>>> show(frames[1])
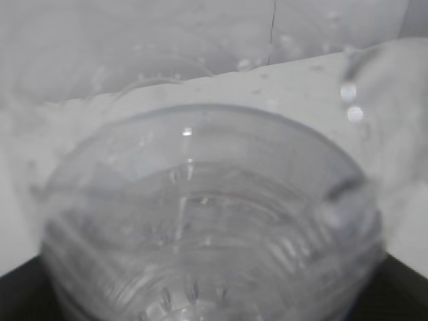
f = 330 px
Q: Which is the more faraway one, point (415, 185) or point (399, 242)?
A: Point (415, 185) is further away.
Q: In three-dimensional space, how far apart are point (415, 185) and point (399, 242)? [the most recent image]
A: It comes to 7.7 cm.
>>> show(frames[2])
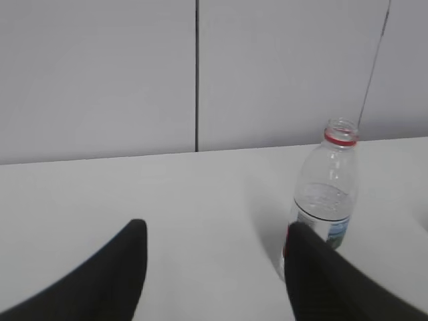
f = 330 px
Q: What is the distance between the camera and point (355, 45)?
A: 65.4 cm from the camera.
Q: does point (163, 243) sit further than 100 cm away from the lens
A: No
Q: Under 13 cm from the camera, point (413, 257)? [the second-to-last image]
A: No
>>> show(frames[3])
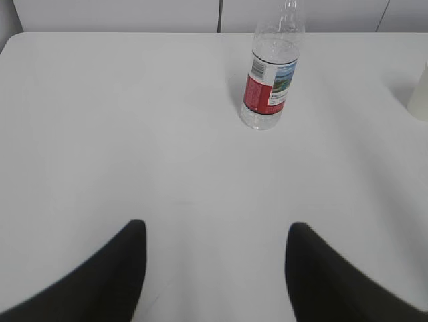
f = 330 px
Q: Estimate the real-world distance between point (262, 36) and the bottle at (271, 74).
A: Estimated: 4.7 cm.
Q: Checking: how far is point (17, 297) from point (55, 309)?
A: About 31.1 cm.
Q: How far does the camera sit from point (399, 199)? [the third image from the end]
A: Approximately 23.4 cm.
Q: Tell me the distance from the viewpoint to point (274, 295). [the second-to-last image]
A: I'd say 37.2 cm.
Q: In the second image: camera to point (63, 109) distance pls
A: I'd estimate 59.0 cm.
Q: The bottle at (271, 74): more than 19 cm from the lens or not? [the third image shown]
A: Yes
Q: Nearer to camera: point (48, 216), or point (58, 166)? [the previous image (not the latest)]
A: Going with point (48, 216).
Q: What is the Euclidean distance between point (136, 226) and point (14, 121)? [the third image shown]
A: Somewhere around 46.2 cm.
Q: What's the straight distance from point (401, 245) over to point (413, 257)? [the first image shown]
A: Roughly 0.9 cm in a straight line.
